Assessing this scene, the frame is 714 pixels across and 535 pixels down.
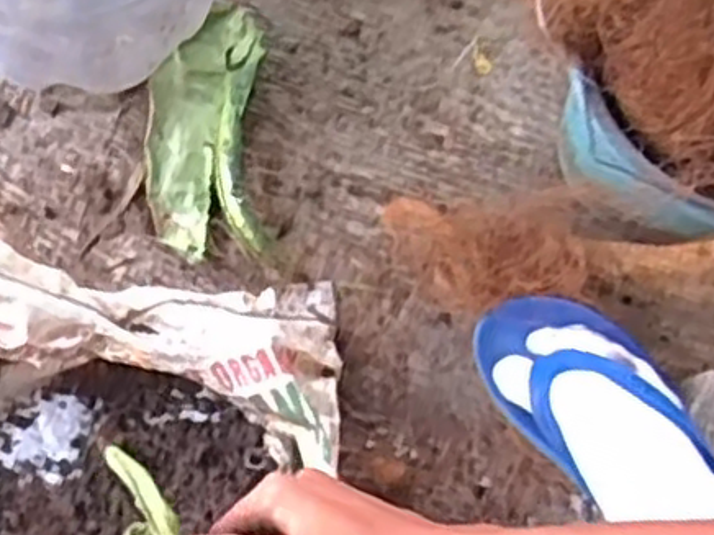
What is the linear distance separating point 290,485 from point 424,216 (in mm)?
320

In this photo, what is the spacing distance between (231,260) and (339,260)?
0.292 feet

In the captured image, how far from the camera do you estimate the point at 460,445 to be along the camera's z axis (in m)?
0.791

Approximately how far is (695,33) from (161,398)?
0.468 metres

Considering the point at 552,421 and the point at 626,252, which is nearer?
the point at 552,421

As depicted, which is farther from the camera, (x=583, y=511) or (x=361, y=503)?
(x=583, y=511)

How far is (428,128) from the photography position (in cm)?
87.6

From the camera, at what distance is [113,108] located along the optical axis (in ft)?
2.746

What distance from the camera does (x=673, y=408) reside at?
2.315 ft

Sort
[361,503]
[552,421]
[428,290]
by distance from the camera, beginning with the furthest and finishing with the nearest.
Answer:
1. [428,290]
2. [552,421]
3. [361,503]

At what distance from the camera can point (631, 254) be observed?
2.841ft

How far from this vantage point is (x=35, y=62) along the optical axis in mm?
736

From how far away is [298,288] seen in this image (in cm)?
80.4

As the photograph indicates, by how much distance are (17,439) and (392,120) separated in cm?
41.2

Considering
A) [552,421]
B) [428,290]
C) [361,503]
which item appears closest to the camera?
[361,503]

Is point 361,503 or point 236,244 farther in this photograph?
point 236,244

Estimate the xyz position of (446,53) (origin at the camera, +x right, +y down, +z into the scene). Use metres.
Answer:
(0.081, -0.196, 0.904)

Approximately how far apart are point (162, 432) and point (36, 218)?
0.683ft

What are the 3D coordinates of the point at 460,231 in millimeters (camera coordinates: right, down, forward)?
(78, -29, 779)

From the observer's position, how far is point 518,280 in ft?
2.509

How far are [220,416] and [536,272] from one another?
10.34 inches

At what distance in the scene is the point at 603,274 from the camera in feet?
2.830

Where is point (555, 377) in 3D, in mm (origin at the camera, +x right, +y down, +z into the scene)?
(133, 73, 715)
